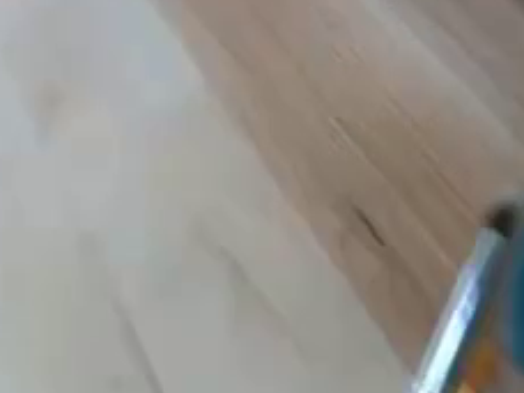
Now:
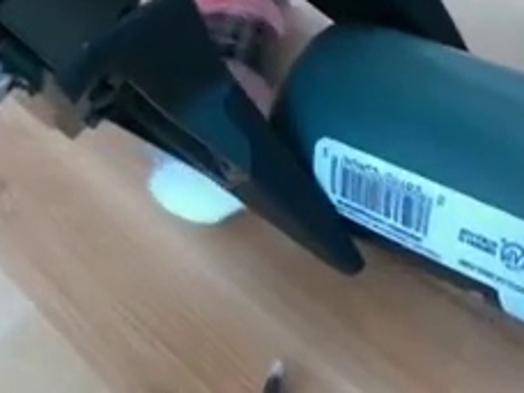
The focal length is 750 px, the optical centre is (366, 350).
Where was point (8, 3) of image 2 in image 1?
out of view
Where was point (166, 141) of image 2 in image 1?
out of view
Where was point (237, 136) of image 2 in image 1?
out of view
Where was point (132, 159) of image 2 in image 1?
out of view
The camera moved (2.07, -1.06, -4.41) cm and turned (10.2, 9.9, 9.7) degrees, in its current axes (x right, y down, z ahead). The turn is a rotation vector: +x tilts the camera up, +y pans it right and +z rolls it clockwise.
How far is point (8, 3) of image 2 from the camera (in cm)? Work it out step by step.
Match in image 1: out of view, so can't triangulate
Depth: about 13.2 cm
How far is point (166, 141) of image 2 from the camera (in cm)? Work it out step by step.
Match in image 1: out of view, so can't triangulate
Depth: about 16.9 cm
